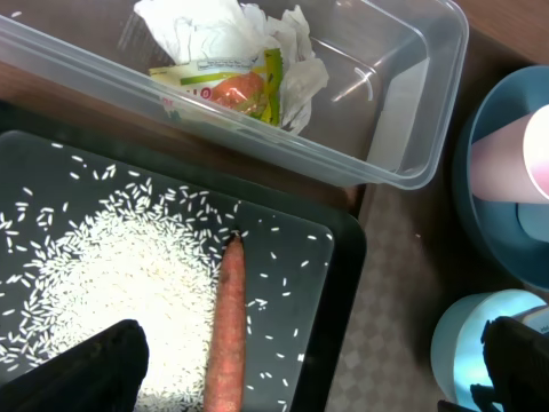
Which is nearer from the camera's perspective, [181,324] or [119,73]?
[119,73]

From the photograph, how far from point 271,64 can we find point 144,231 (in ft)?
0.479

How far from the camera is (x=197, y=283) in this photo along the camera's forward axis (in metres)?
0.278

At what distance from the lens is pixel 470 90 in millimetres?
346

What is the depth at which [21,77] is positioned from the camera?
0.878ft

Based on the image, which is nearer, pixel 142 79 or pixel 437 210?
pixel 142 79

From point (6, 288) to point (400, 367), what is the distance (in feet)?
0.977

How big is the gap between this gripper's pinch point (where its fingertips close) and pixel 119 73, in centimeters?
16.2

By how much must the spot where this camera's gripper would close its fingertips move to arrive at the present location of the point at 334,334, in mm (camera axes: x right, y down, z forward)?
(37, 65, 186)

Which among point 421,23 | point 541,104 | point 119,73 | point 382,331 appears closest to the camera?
point 119,73

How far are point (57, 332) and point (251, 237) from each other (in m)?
0.142

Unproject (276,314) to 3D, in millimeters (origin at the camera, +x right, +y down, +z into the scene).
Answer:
(2, 84, 289)

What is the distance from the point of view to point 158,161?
0.276m

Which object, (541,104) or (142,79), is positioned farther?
(541,104)

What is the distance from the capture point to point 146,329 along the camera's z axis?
0.269m

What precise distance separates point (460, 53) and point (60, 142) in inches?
10.86

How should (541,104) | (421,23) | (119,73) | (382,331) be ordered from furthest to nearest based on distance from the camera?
1. (541,104)
2. (382,331)
3. (421,23)
4. (119,73)

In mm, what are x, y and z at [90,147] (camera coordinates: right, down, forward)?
(-126, -41, 271)

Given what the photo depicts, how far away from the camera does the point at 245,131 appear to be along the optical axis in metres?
0.222

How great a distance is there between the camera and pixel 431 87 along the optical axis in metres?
0.248

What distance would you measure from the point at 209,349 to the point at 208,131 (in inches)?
5.99

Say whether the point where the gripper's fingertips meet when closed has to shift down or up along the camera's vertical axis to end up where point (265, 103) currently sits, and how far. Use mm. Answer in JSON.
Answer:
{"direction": "up", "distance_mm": 102}

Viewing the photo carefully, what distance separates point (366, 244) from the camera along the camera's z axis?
0.281 meters

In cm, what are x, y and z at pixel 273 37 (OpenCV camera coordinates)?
(0.0, -12.1, 26.8)

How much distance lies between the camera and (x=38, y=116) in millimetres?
258

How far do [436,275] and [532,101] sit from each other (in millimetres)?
201

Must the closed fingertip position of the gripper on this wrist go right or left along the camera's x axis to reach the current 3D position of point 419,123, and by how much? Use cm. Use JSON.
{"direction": "right", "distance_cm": 9.1}
